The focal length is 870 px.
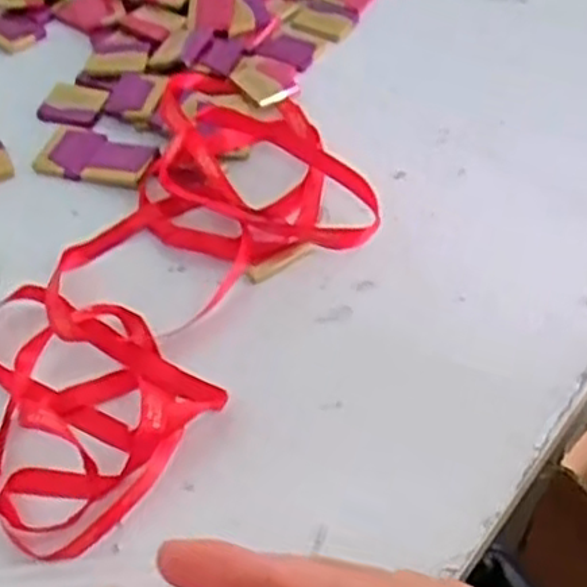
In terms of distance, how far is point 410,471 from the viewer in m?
0.399

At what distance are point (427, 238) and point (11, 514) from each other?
256mm

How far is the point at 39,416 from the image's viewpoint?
383mm

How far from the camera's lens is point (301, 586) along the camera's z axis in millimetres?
208

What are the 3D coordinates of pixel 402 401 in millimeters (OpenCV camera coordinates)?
(54, 53, 424)

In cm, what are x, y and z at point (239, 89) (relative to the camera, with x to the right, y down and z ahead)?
(-3.5, -13.3, 57.4)

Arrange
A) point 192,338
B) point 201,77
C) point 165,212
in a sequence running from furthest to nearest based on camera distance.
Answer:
point 201,77 > point 165,212 > point 192,338

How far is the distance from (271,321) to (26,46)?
30.8 centimetres

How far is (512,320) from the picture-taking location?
454mm

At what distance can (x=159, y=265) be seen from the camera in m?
0.488

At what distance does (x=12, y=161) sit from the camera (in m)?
0.546

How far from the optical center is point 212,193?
50.8 cm

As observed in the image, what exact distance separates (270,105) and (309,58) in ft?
0.235

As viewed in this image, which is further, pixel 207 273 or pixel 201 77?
pixel 201 77

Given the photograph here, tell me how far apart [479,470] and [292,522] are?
0.091 m

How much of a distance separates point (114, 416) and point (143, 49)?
29.1 cm

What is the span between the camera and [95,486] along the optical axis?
0.398 metres

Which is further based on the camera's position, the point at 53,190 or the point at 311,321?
the point at 53,190

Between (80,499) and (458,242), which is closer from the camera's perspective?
(80,499)

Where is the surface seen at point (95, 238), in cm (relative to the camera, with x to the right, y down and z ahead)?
(-11.3, -3.1, 50.1)

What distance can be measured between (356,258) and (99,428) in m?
0.160

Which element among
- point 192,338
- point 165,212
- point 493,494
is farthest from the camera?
point 165,212

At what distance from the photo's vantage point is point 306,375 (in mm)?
434
